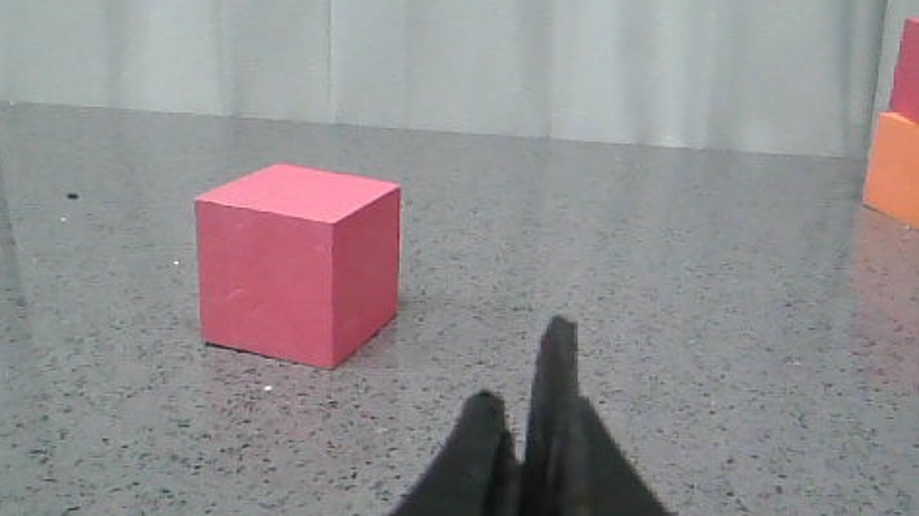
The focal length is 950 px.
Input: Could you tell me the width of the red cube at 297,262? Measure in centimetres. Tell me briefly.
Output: It measures about 8.0 centimeters.
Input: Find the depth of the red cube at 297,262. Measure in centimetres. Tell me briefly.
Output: 35.8 centimeters or so.
